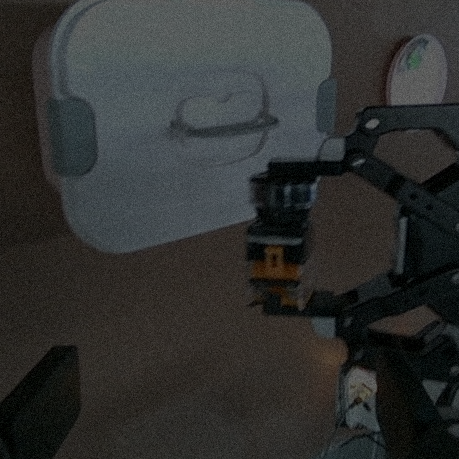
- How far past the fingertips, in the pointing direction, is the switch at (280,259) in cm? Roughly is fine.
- 7cm
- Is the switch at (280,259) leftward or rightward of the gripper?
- Right
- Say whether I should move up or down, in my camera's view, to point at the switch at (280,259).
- Up
